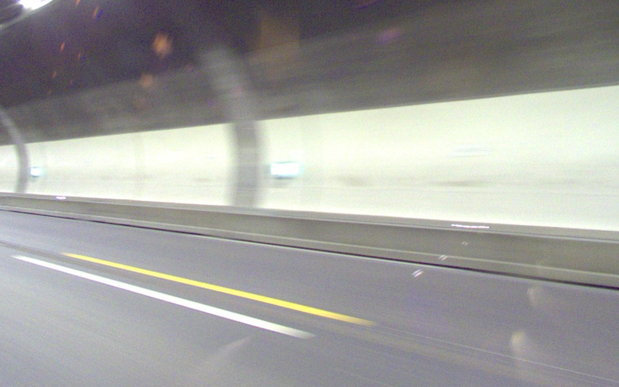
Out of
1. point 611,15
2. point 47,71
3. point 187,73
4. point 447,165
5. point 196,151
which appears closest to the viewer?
point 611,15

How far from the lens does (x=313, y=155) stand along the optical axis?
15890 mm

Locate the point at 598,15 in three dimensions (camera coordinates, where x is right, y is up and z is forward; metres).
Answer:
(5.81, 3.48, 10.18)

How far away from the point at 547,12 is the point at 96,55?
674 inches

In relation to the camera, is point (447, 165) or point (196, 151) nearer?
point (447, 165)

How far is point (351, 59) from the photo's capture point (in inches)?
553

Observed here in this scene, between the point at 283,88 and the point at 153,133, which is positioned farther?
the point at 153,133

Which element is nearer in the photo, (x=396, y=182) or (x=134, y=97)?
(x=396, y=182)

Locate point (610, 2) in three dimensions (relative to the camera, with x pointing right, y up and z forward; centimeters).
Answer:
(593, 367, 998)

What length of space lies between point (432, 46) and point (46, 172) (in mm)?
24144

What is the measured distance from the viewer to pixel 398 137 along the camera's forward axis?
13.9 metres

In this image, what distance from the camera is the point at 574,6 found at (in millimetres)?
10314

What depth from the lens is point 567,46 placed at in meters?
10.8

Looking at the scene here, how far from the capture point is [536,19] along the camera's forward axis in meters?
10.8

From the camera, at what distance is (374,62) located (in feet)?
44.8

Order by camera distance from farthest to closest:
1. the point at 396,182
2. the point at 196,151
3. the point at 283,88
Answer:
the point at 196,151 > the point at 283,88 > the point at 396,182

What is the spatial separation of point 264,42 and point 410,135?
17.5ft

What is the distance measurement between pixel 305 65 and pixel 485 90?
537 cm

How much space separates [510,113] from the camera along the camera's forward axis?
1202 centimetres

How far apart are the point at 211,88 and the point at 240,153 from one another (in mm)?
2581

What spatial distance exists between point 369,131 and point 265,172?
4.31 metres

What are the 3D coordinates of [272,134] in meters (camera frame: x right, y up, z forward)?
(-1.28, 1.95, 16.95)

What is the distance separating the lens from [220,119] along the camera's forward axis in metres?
18.4
